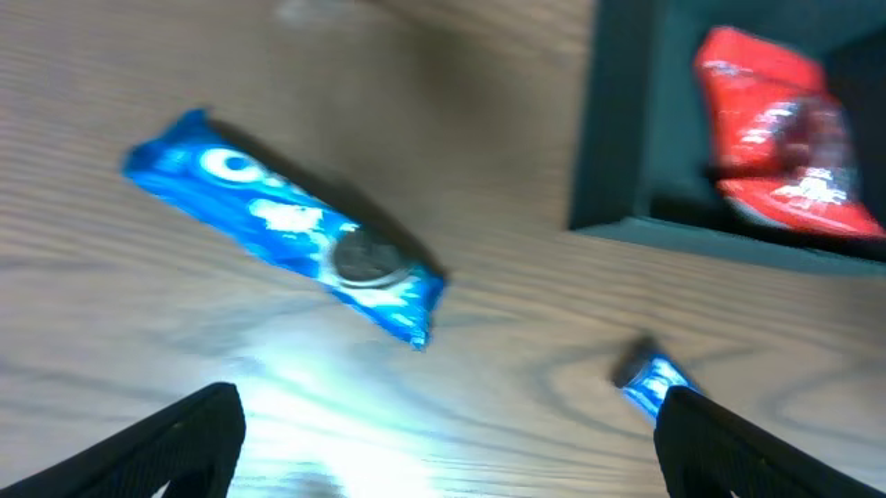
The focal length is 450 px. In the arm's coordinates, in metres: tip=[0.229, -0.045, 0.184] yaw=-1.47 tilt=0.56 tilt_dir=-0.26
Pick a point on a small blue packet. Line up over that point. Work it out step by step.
Small blue packet: pixel (186, 166)
Going straight down, the gripper lands at: (382, 328)
Gap right in the picture ≈ -0.102 m
Gap up in the picture ≈ 0.084 m
Picture right, in the arm's axes = (cos(yaw), sin(yaw)) = (cos(-1.47), sin(-1.47)) = (0.101, -0.995)
Picture up, in the arm's axes = (-sin(yaw), cos(yaw)) = (0.995, 0.101)
Move = gap right * picture right + gap up * picture up = -0.102 * (0.101, -0.995) + 0.084 * (0.995, 0.101) = (0.073, 0.110) m
New position = tip + move = (0.229, -0.045) + (0.073, 0.110) = (0.302, 0.065) m
Distance to move = sqrt(0.073^2 + 0.110^2) = 0.132 m
Lined up before moving (within 0.02 m)? 0.132 >= 0.02, so no
